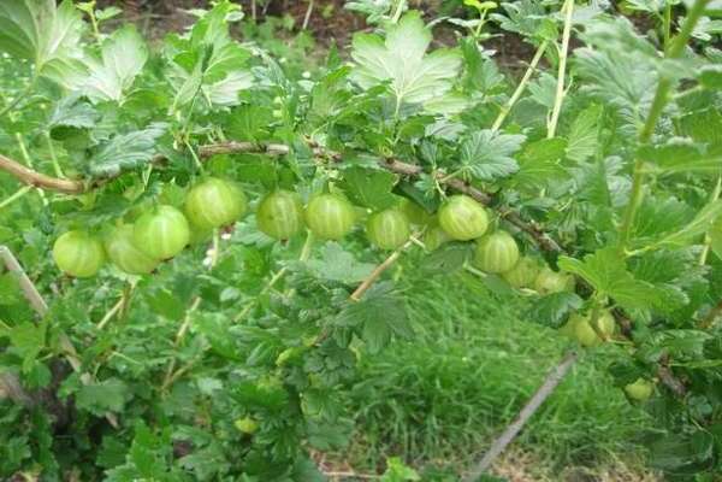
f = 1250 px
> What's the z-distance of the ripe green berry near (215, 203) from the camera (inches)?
17.3 inches.
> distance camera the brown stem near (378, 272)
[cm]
56.1 centimeters.
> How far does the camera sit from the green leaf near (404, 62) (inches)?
17.9 inches.
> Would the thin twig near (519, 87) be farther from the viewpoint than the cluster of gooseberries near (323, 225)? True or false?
True.
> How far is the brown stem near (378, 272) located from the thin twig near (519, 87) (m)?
0.103 meters.
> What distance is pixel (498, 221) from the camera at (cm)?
48.5 centimeters.
